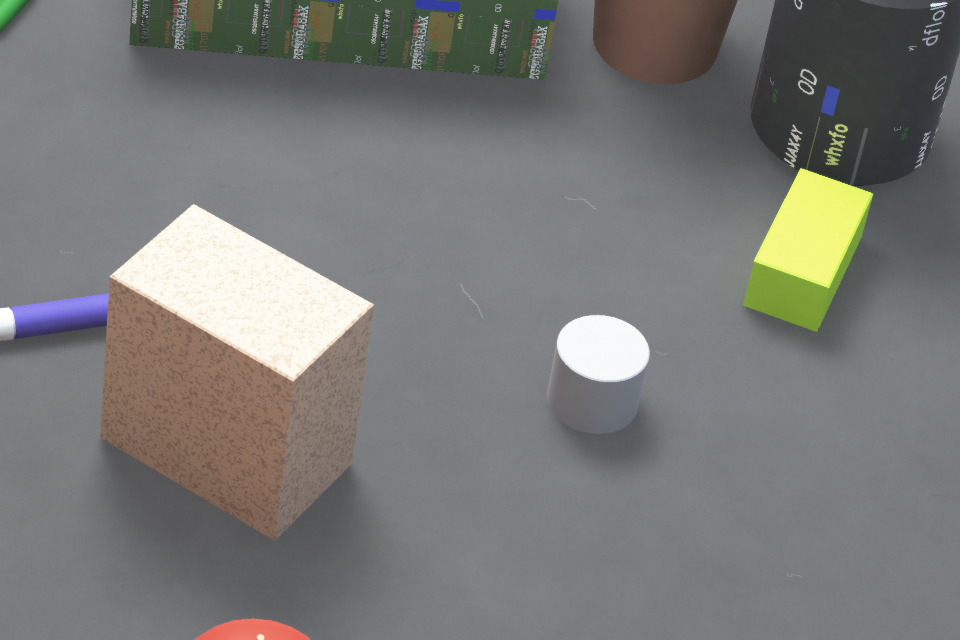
### If you stretched a string from the box at (x=234, y=370) straight to the block at (x=807, y=250), how long would it be? A rough figure will do.
My estimate is 0.3 m.

### Estimate the camera's range to the box at (x=234, y=370). A rough figure will do.
1.2 m, roughly.

### The point at (x=61, y=555) and the cylinder at (x=597, y=374): distance? A rough figure will do.
Estimated: 0.2 m.

### Could you work out the distance between the point at (x=325, y=4) and the point at (x=788, y=25)? A rough figure will do.
0.2 m

### What's the range from the camera to the point at (x=61, y=555)? A rough figure will do.
Somewhere near 1.2 m.

### What depth would a depth sensor at the camera report for the block at (x=807, y=250)? A rough figure will do.
It's 1.3 m away.

### Tell me the distance from the viewpoint to the point at (x=7, y=326). A rough figure will do.
The depth is 1.3 m.

### Work out how far the cylinder at (x=597, y=374) is from the camera's viewpoint. A rough figure will do.
The cylinder at (x=597, y=374) sits about 1.3 m away.

